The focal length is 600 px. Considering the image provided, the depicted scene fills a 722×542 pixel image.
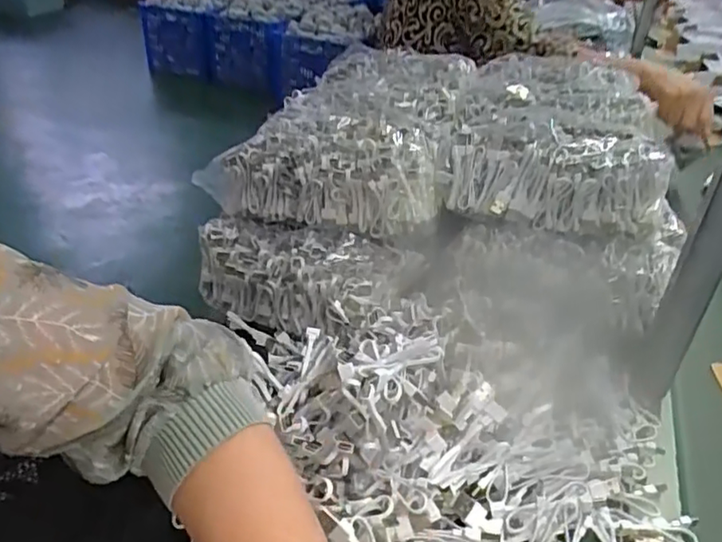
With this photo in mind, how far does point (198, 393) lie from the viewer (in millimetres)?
300

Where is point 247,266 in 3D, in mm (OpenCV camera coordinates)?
(-109, -4, 573)

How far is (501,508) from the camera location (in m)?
0.391

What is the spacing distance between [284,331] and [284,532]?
0.317 meters

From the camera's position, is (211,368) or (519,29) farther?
(519,29)

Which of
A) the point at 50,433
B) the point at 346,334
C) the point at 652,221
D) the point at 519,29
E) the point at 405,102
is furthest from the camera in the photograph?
the point at 519,29

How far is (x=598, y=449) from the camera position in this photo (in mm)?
413

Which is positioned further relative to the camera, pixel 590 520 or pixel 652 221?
pixel 652 221

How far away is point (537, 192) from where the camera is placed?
1.914 feet

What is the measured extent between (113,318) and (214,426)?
7.8 cm

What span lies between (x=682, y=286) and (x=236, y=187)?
41.6 cm

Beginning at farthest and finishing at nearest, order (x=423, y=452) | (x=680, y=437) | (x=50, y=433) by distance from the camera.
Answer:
(x=680, y=437) > (x=423, y=452) > (x=50, y=433)

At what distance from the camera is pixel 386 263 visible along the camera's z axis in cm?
58.0

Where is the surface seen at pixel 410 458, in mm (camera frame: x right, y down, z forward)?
(32, 120, 381)

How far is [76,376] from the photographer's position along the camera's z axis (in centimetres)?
25.9

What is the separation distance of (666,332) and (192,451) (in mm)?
416

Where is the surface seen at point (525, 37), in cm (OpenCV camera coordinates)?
(28.4, -40.4, 103.0)

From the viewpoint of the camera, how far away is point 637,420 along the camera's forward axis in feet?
1.563

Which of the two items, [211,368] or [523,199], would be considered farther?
[523,199]

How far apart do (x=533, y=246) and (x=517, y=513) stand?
0.958ft

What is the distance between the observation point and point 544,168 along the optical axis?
1.875ft

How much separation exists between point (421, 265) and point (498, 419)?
24.0 centimetres

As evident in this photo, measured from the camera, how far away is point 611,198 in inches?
22.71
